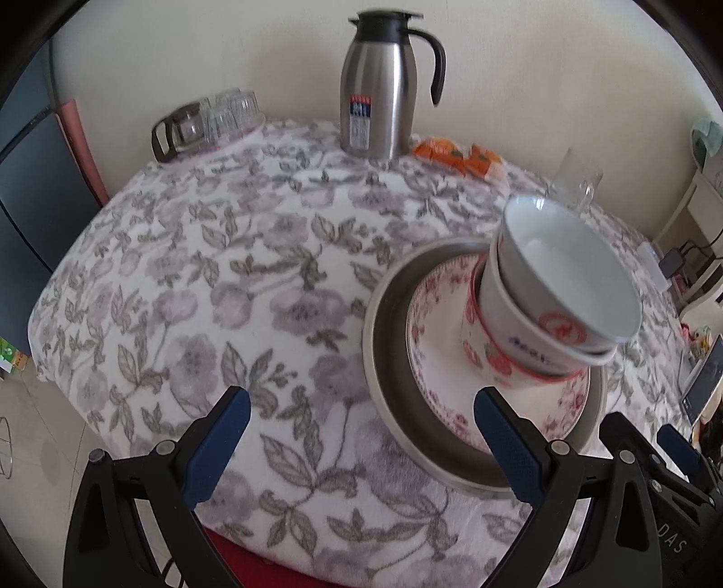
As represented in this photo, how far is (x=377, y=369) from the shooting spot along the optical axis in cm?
18.2

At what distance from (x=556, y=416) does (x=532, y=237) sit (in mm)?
147

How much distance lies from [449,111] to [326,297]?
49.3 cm

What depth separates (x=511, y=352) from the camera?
14.5 cm

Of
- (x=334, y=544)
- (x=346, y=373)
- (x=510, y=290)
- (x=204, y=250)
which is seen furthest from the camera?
(x=204, y=250)

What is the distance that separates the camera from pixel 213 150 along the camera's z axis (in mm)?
446

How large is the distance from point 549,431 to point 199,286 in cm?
37.8

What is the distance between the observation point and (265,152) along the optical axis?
0.445 metres

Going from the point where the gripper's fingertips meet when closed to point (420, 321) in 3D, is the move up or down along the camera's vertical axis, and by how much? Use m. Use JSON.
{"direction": "up", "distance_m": 0.026}

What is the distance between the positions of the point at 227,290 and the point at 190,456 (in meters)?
0.251

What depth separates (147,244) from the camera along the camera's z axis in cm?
31.9

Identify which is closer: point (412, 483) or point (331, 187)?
point (412, 483)

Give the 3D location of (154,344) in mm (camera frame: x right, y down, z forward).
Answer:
(-228, 37, 243)

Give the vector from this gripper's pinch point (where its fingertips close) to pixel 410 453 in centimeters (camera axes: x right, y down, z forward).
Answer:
(3.1, 5.3, 2.3)

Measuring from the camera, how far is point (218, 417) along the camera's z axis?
0.080 m

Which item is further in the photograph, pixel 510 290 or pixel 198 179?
pixel 198 179

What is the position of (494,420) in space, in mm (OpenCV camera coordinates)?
(50, 41, 89)

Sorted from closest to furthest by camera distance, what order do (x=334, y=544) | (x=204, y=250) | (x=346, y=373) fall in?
(x=334, y=544) → (x=346, y=373) → (x=204, y=250)

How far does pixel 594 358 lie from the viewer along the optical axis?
4.47 inches

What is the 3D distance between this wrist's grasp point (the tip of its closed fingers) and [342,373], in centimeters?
11.4

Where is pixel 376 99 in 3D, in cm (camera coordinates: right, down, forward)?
(2.4, -32.3, 33.4)

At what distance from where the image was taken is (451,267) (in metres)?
0.239

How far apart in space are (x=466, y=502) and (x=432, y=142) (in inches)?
19.51

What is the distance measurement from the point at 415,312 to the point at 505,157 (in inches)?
20.74

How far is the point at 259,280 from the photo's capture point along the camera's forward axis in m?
0.290

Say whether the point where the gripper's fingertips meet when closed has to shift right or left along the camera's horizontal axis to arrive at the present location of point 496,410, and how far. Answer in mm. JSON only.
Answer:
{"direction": "right", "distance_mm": 50}

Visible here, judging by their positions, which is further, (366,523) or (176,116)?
(176,116)
